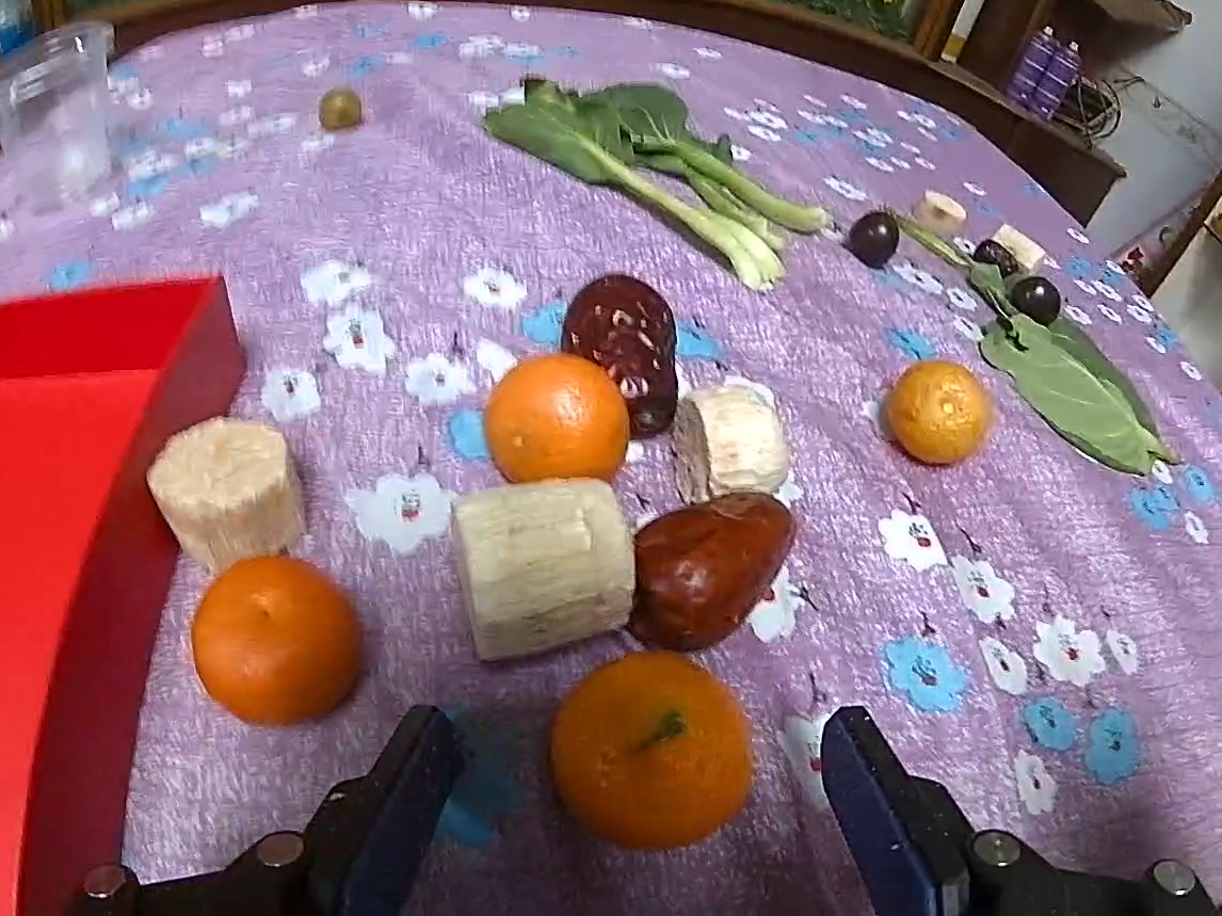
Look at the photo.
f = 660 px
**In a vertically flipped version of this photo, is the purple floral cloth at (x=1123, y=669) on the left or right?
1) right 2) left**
1)

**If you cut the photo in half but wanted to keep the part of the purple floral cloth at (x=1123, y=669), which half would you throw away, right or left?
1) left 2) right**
1)

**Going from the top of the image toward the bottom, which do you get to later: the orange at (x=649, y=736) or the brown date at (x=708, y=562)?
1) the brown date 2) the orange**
2)

